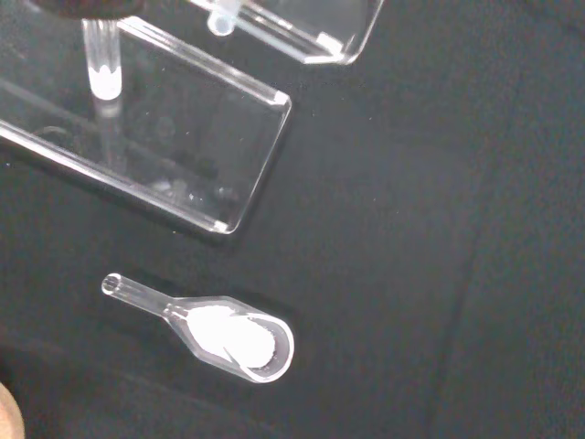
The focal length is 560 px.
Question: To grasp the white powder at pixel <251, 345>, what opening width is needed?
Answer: 0.024 m

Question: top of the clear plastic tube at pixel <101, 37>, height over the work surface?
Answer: 0.065 m

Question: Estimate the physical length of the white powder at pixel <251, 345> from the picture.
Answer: 0.051 m

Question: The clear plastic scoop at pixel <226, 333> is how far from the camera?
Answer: 0.301 m

